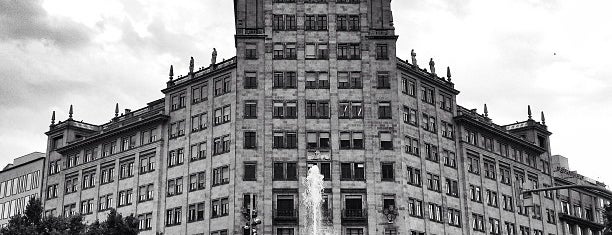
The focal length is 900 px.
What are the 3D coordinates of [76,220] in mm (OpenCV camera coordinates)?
(-17719, 7953, 69688)

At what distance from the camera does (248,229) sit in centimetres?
4478

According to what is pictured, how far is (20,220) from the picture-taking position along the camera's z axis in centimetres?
6631

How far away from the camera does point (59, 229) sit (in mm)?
66812

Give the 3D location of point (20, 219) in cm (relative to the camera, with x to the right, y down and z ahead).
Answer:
(-2103, 752, 6650)

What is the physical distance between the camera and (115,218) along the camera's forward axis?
230ft

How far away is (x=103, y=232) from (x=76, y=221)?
8.37 ft

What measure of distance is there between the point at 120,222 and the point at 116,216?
1591 millimetres

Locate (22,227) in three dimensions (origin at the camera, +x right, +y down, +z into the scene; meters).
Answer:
(-20.12, 7.81, 64.06)

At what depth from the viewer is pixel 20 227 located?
210 ft

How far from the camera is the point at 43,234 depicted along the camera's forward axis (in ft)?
214

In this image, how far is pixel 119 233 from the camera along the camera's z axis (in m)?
69.3

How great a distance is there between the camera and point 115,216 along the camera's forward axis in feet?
232

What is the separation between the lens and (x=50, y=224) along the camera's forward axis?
66.8 m
